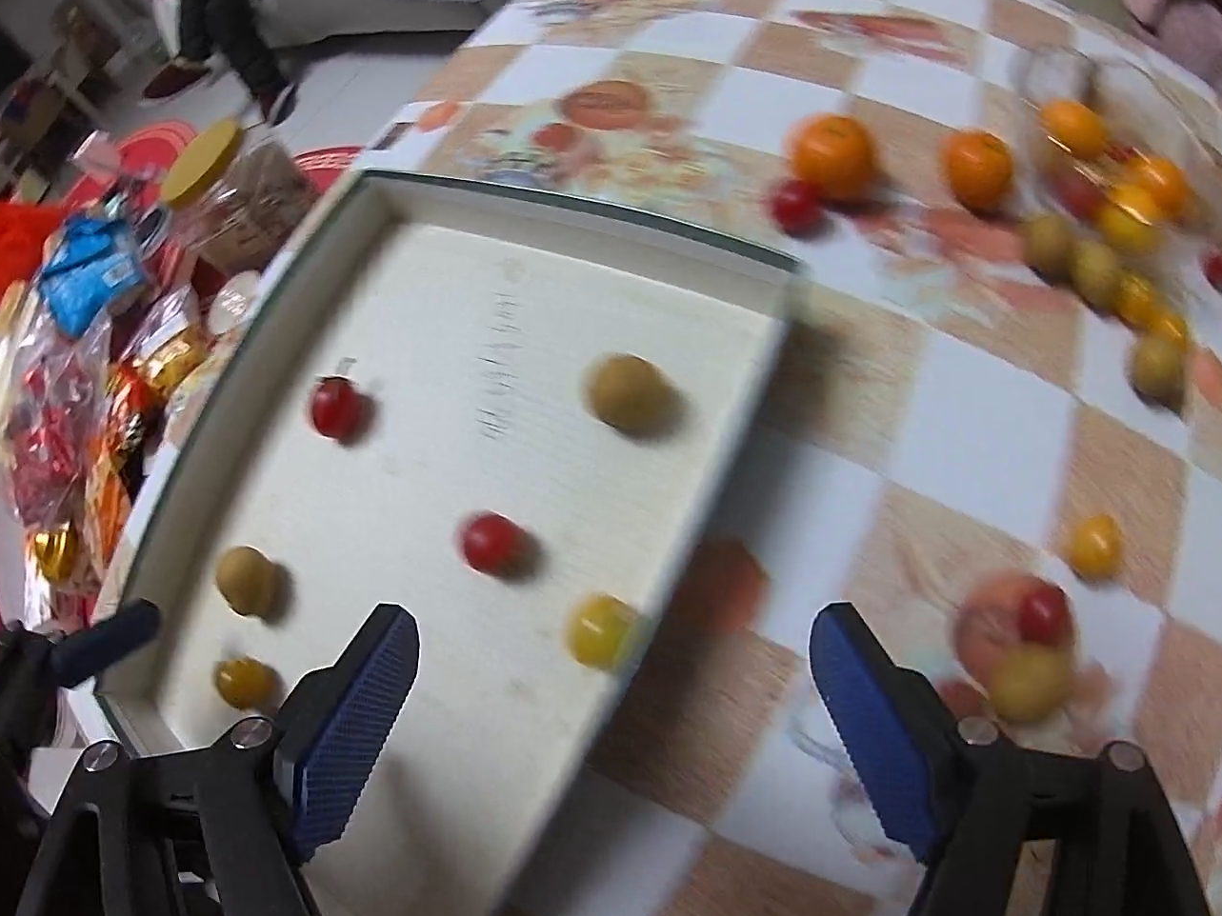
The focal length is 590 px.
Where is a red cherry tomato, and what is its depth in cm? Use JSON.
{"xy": [491, 540], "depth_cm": 17.9}
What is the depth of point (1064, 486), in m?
0.163
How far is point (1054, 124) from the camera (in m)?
0.182
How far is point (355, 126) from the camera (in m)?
1.242
